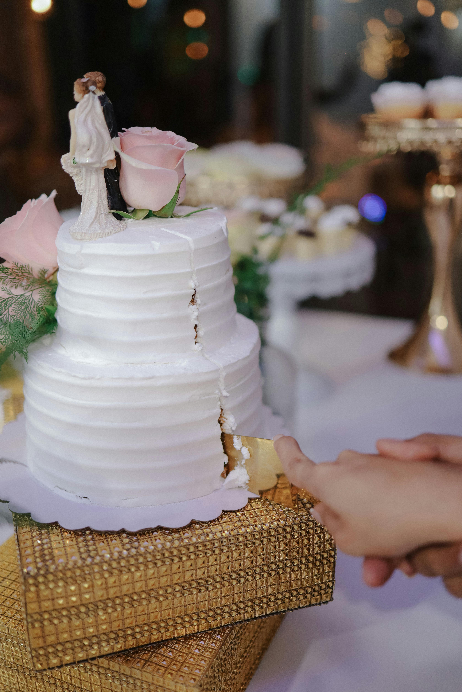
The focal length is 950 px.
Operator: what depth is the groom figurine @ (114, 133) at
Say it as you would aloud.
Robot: seventy-nine centimetres
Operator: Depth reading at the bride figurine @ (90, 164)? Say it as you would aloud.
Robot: seventy-seven centimetres
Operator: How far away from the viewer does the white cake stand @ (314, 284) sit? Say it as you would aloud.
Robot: one hundred forty-one centimetres
